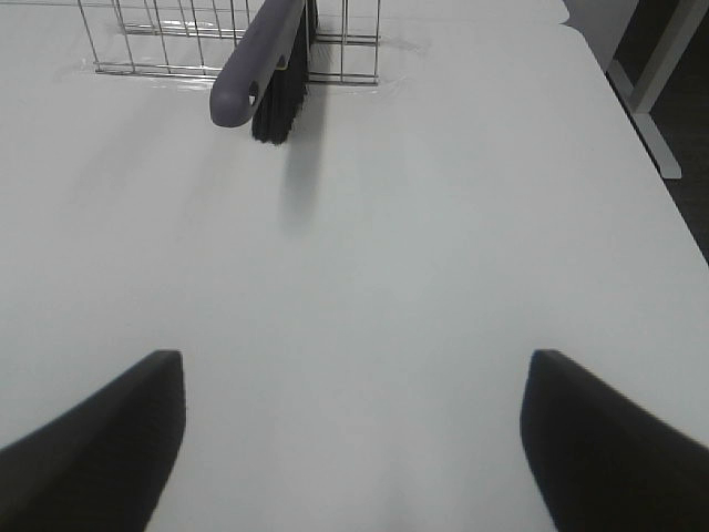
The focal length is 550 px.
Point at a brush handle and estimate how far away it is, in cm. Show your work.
Position in the image: (264, 49)
Endpoints: (236, 47), (273, 70)
Apparent size = sqrt((273 - 236)**2 + (70 - 47)**2) = 44 px
True size ~ 3.0 cm
Distance from the camera = focal length * true size / apparent size = 550 * 3.0 / 44 = 37.5 cm
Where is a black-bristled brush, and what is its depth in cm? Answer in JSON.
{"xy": [261, 82], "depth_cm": 38.1}
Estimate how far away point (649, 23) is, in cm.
228.2
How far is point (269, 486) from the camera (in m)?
0.327
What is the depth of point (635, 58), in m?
2.094
